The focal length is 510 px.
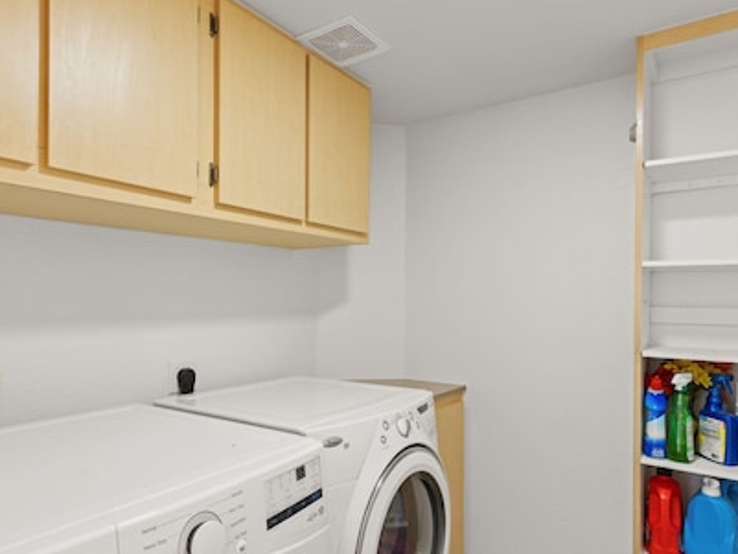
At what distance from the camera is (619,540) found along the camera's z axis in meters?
2.10

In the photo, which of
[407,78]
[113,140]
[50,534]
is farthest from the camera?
[407,78]

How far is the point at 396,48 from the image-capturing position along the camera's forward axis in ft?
6.37

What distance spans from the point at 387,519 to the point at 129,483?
3.00 ft

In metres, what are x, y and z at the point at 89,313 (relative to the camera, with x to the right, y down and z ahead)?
(-0.89, 0.12, 1.60)

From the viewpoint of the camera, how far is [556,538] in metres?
2.24

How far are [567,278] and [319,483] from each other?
155cm

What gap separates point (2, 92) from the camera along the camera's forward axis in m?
1.04

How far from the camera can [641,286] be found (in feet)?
5.98

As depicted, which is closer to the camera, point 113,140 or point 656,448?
point 113,140

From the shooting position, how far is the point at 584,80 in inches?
87.2

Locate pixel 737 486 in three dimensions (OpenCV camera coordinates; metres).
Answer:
(1.29, 0.74, 1.82)

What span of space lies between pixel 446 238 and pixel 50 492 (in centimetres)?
207

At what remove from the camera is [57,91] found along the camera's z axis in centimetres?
113

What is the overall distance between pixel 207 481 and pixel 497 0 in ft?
5.24

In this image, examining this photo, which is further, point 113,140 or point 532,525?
point 532,525

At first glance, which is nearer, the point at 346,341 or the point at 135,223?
the point at 135,223

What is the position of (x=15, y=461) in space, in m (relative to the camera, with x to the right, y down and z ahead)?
(-0.73, 0.38, 1.02)

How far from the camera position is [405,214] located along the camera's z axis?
2.76 metres

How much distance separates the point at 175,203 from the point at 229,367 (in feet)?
2.85

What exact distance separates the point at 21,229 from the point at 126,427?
655mm

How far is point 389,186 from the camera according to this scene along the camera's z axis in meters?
2.76

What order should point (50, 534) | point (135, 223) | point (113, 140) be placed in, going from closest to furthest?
point (50, 534), point (113, 140), point (135, 223)
